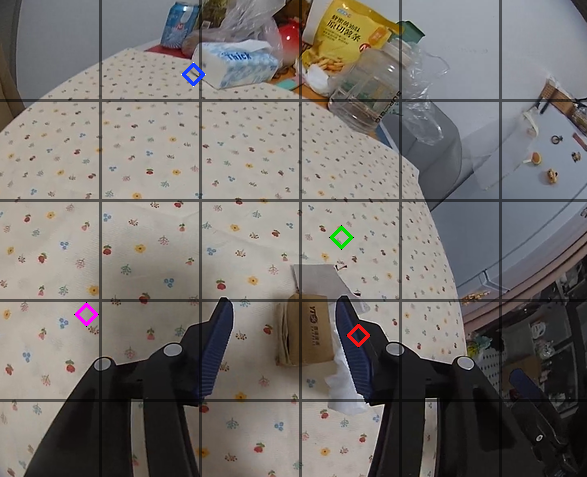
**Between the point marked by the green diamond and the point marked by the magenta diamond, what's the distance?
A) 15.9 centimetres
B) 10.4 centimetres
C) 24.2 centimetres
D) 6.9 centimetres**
C

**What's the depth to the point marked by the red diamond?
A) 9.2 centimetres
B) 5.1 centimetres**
A

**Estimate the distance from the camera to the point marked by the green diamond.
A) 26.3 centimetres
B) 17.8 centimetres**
A

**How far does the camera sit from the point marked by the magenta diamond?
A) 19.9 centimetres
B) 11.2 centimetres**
B

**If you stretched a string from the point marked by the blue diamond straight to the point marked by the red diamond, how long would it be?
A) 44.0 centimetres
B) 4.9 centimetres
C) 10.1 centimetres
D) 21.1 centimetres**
A

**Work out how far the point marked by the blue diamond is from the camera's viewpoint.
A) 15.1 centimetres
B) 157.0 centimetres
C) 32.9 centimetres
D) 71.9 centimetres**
C

